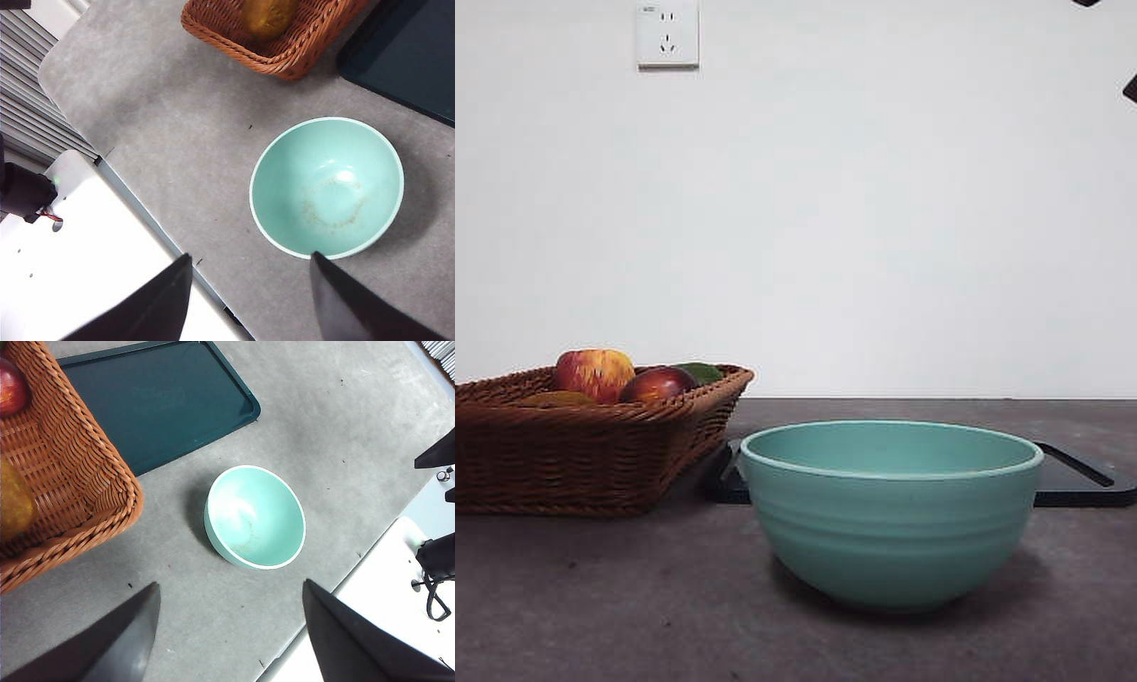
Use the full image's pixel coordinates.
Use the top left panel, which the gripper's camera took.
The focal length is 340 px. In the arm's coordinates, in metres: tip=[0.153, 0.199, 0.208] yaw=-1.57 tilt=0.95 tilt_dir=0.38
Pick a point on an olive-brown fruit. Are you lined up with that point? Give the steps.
Olive-brown fruit: pixel (268, 16)
Where the gripper would land if lowered vertically: (354, 319)
Offset right in the picture ≈ -0.042 m
Offset up in the picture ≈ 0.308 m
Picture right, in the arm's axes = (cos(yaw), sin(yaw)) = (cos(-1.57), sin(-1.57)) = (0.001, -1.000)
Picture up, in the arm's axes = (-sin(yaw), cos(yaw)) = (1.000, 0.001)
Move = offset right × picture right + offset up × picture up = -0.042 × (0.001, -1.000) + 0.308 × (1.000, 0.001) = (0.308, 0.042) m
New position = tip + move = (0.153, 0.199) + (0.308, 0.042) = (0.461, 0.241) m
Length of the move = √(0.308² + 0.042²) = 0.311 m
Lined up (within 0.02 m)? 0.311 ≥ 0.02, so no
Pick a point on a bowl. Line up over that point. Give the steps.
Bowl: pixel (327, 187)
Where the gripper would land if lowered vertically: (354, 319)
Offset right in the picture ≈ -0.009 m
Offset up in the picture ≈ 0.115 m
Picture right, in the arm's axes = (cos(yaw), sin(yaw)) = (cos(-1.57), sin(-1.57)) = (0.001, -1.000)
Picture up, in the arm's axes = (-sin(yaw), cos(yaw)) = (1.000, 0.001)
Move = offset right × picture right + offset up × picture up = -0.009 × (0.001, -1.000) + 0.115 × (1.000, 0.001) = (0.115, 0.009) m
New position = tip + move = (0.153, 0.199) + (0.115, 0.009) = (0.268, 0.208) m
Length of the move = √(0.115² + 0.009²) = 0.115 m
Lined up already (within 0.02 m)? 0.115 ≥ 0.02, so no
